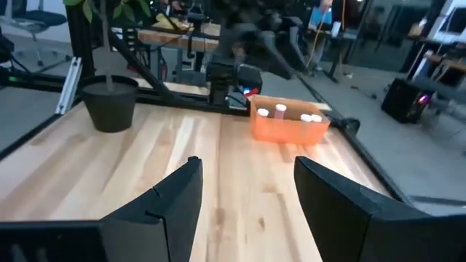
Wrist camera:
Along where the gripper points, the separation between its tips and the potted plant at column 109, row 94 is 35.9 centimetres.
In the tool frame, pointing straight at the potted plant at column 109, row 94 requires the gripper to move down.
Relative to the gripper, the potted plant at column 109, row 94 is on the left.
